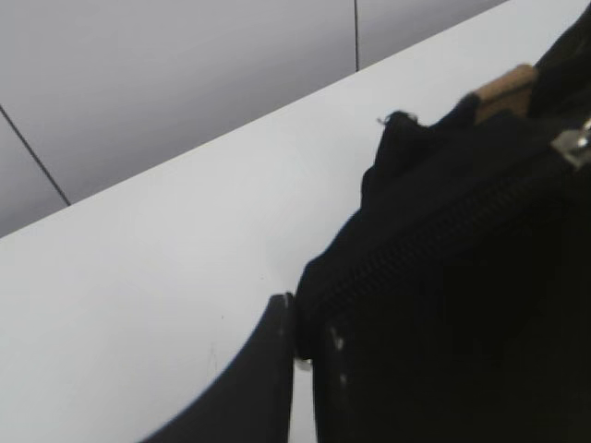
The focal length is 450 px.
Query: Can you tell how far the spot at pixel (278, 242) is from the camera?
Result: around 14.4 in
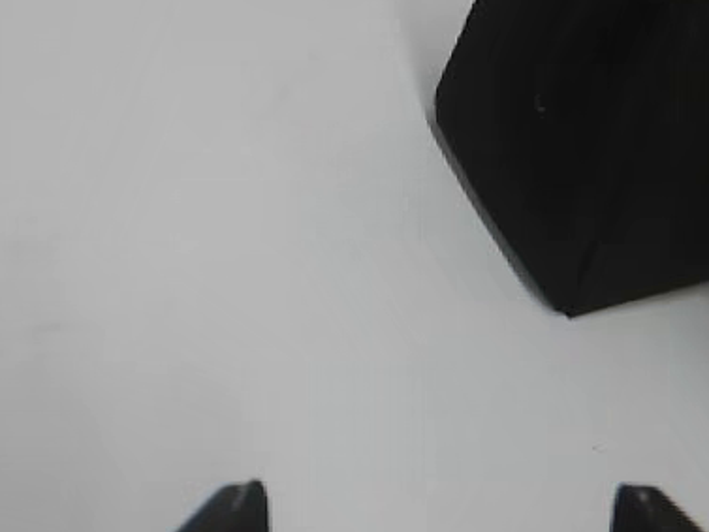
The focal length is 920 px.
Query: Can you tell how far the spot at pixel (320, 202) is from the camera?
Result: around 19.2 in
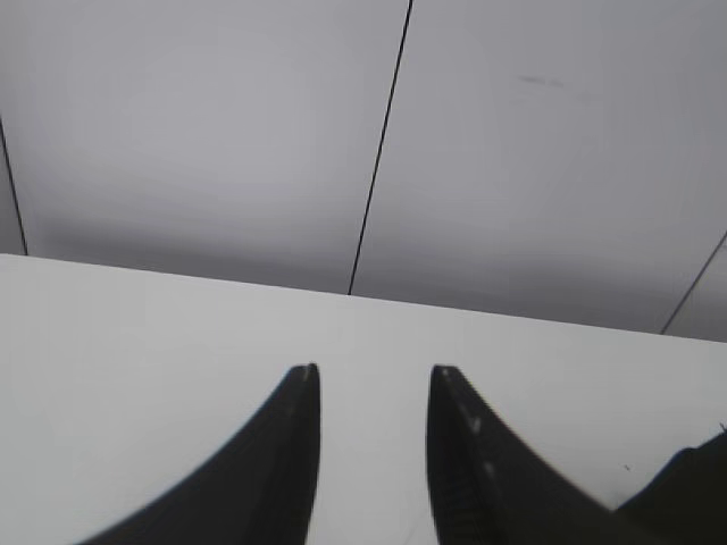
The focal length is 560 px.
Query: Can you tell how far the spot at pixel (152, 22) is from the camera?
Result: around 19.6 in
